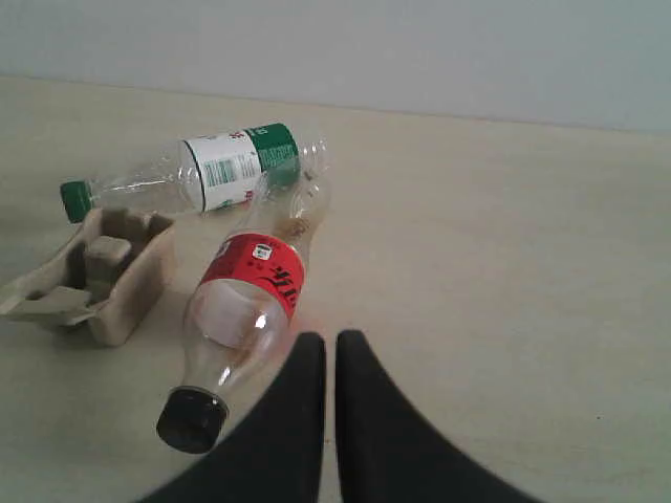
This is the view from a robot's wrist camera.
1. How much more distant than the red-label bottle at column 247, row 300 is the point at column 303, row 83 (cm)? Number only.
36.2
2. What's the depth of the point at column 434, row 346 in this frame (cm)? Number only.
35.0
3. How much is the distance from the red-label bottle at column 247, row 300 to the green-cap bottle at column 206, row 173 (cm)? Number only.
16.5
4. What depth does the camera see the point at column 83, row 205 at (cm)? Number only.
39.9
5. Distance, the point at column 387, row 19 to the point at column 303, row 83 (cm)? Number only.
12.9
6. What depth does the camera see the green-cap bottle at column 206, row 173 at (cm)? Number only.
42.2
7. When you look at this photo, can you tell me which of the two, the point at column 589, row 243 or the point at column 80, row 88, is positioned farther away from the camera that took it?
point at column 80, row 88
